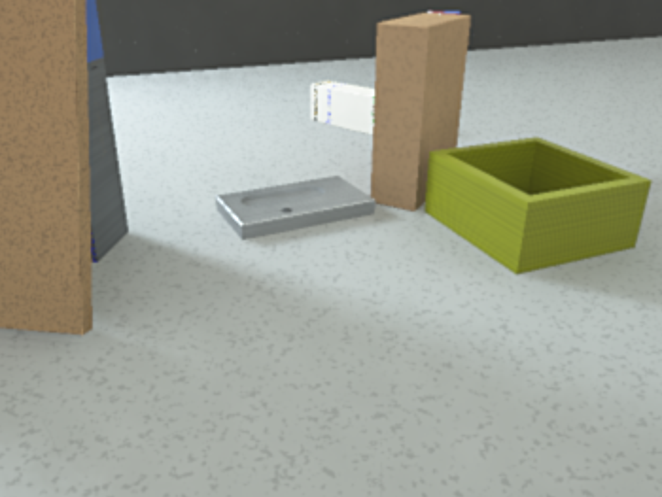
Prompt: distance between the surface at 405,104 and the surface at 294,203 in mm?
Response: 94 millimeters.

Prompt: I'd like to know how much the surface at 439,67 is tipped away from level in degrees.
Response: 90 degrees.

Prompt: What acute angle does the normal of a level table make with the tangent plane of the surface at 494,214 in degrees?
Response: 0 degrees.

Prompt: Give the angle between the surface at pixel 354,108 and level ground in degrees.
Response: 90 degrees.

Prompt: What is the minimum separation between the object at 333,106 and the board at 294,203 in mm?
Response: 142 millimeters.

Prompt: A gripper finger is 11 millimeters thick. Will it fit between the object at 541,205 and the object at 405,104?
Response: No.

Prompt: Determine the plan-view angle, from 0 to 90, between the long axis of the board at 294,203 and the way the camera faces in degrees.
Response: 63 degrees.

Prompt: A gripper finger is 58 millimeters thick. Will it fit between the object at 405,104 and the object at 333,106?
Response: Yes.

